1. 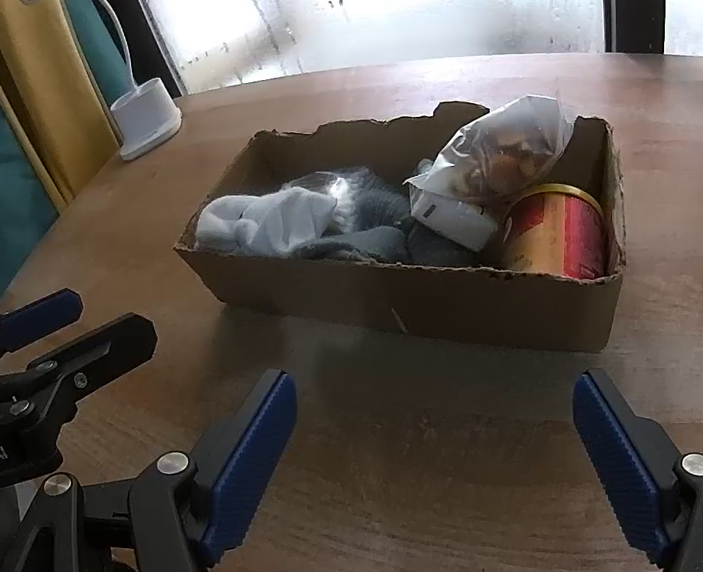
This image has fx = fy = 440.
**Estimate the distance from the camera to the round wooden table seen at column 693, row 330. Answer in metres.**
about 0.189 m

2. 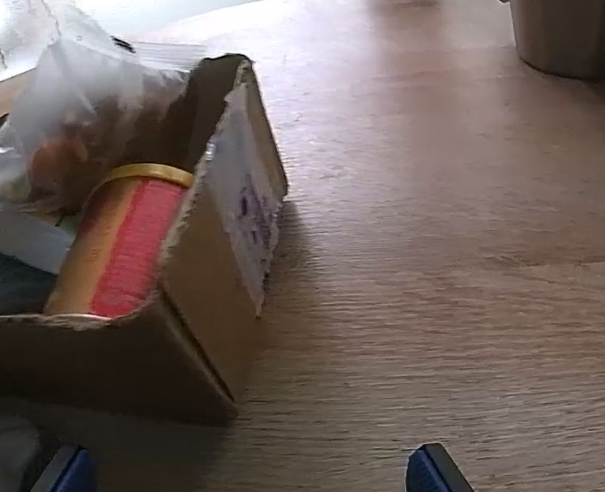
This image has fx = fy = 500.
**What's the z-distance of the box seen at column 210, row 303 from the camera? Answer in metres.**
about 0.139 m

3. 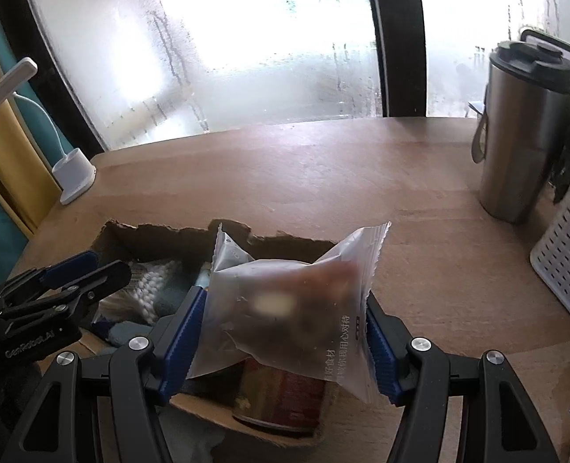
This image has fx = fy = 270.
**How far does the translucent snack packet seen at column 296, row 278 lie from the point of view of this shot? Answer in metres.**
about 0.103 m

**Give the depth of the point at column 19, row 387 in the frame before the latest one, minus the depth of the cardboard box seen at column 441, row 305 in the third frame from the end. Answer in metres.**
-0.044 m

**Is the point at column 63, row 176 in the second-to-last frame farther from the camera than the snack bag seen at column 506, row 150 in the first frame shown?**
nope

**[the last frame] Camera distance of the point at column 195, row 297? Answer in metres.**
about 0.104 m

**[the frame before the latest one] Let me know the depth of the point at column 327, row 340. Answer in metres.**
about 0.173 m

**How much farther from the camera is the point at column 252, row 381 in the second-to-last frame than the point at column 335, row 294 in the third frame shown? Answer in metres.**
0.070 m

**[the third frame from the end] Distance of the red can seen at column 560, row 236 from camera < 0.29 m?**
yep

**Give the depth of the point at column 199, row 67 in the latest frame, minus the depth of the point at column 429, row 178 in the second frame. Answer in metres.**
0.214 m

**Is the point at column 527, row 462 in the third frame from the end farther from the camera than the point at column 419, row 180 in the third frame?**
nope

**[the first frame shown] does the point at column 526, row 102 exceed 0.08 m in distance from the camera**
yep

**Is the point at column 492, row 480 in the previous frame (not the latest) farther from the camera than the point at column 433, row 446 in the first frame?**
nope

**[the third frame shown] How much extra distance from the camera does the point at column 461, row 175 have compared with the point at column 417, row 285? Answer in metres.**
about 0.061 m

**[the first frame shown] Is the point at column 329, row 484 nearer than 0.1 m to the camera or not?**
nope

